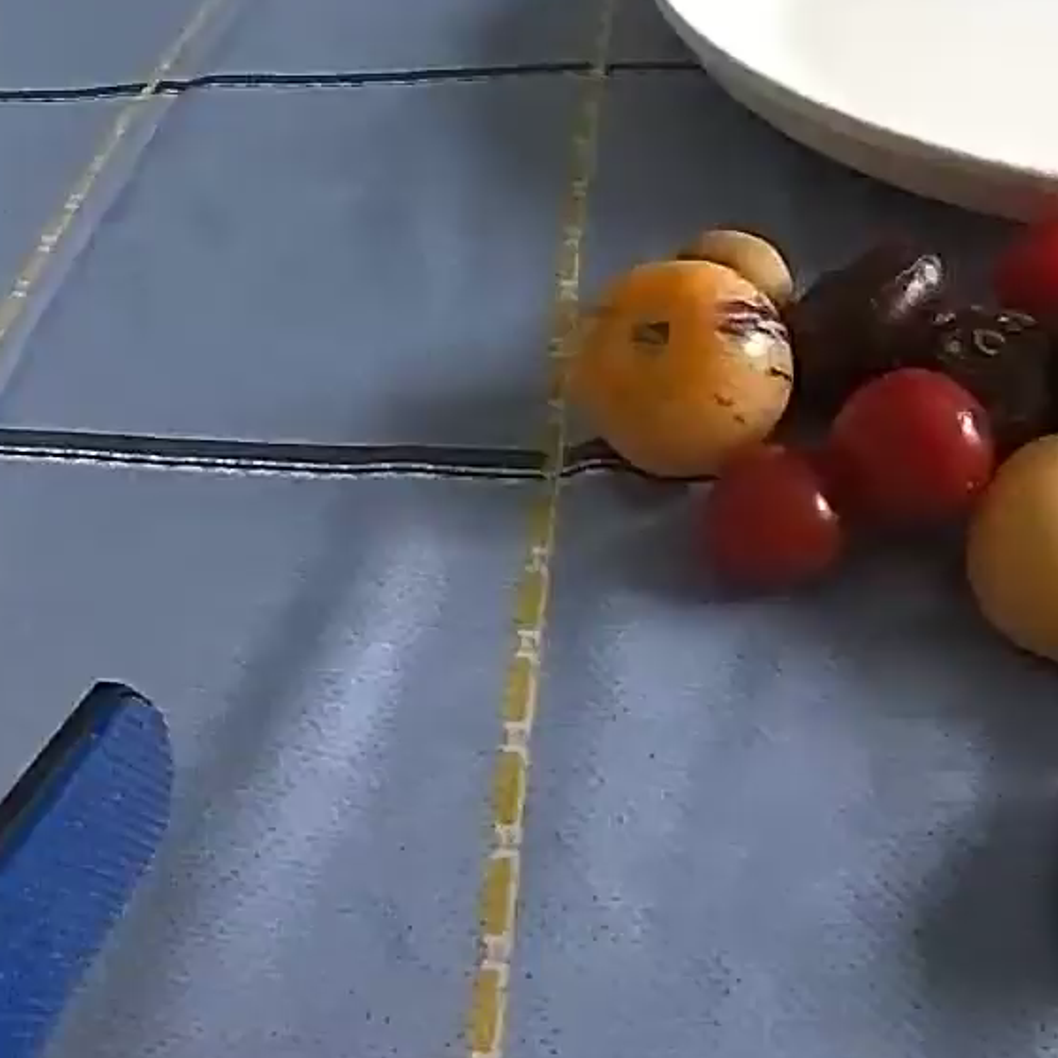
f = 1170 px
- Pulling a blind down over this picture from the top, which disappears first: the red fruit seen at x=769, y=520 or the dark brown fruit seen at x=864, y=314?
[A] the dark brown fruit
[B] the red fruit
- [A] the dark brown fruit
- With y growing downward, would a filter keeping objects whose y is greater than the y of the red fruit seen at x=769, y=520 keep the dark brown fruit seen at x=864, y=314?
[A] no
[B] yes
- [A] no
